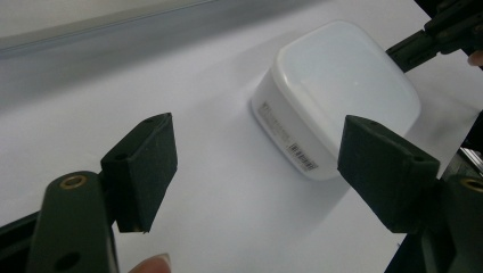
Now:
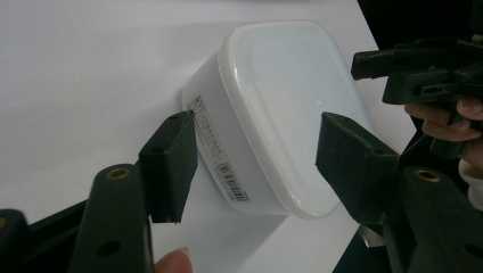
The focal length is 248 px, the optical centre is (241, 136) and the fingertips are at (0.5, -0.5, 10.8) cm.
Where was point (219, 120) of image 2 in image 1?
[282, 114]
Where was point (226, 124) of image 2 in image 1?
[287, 116]
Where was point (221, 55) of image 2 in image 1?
[274, 69]
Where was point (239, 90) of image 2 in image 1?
[291, 90]
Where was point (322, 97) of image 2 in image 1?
[362, 79]
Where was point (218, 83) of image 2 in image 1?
[275, 89]
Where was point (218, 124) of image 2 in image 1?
[282, 118]
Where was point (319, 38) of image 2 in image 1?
[350, 31]
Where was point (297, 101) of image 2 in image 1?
[339, 88]
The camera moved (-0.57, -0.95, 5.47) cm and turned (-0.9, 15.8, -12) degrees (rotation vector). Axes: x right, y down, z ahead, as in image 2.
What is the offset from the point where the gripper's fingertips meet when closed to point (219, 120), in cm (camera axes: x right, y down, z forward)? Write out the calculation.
Same point in image 1: (282, 114)
Lens distortion: small
Corrected for the turn = (282, 114) rotated by (0.9, -15.8, 12) degrees = (218, 112)
Shift in y = 112 − 120 = -8 px, too small to triangulate
Estimated depth ≈ 13.1 cm
Right of the camera = (x − centre x) × depth / focal length = (219 − 241) × 13.1 / 248 = -1.2 cm
Down from the camera = (y − centre y) × depth / focal length = (120 − 136) × 13.1 / 248 = -0.8 cm
From the fingertips = (right, down, depth) − fingertips = (-1.2, -0.8, 13.1) − (0.5, -0.5, 10.8) = (-1.7, -0.3, 2.3) cm
Would the fingertips close on that exact spot? no
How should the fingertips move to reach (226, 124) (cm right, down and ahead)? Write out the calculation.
Same point in image 1: (287, 116)
Lens distortion: small
Corrected for the turn = (287, 116) rotated by (0.9, -15.8, 12) degrees = (222, 115)
Shift in y = 115 − 124 = -9 px, too small to triangulate
Estimated depth ≈ 12.8 cm
Right of the camera = (x − centre x) × depth / focal length = (226 − 241) × 12.8 / 248 = -0.8 cm
Down from the camera = (y − centre y) × depth / focal length = (124 − 136) × 12.8 / 248 = -0.6 cm
From the fingertips = (right, down, depth) − fingertips = (-0.8, -0.6, 12.8) − (0.5, -0.5, 10.8) = (-1.3, -0.1, 2.0) cm
Would the fingertips close on that exact spot? no
